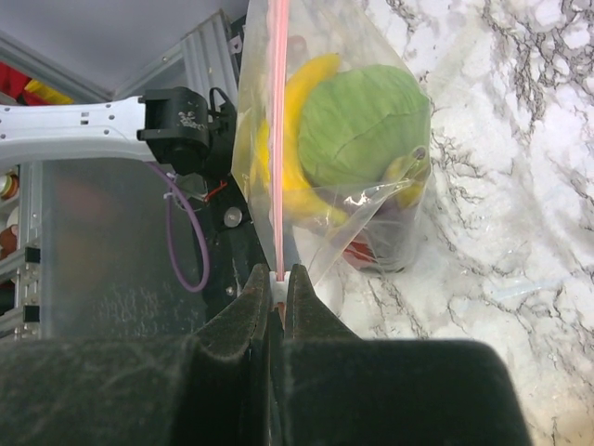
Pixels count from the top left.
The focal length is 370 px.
For the green food at (366, 116), is its width over 10 centimeters?
No.
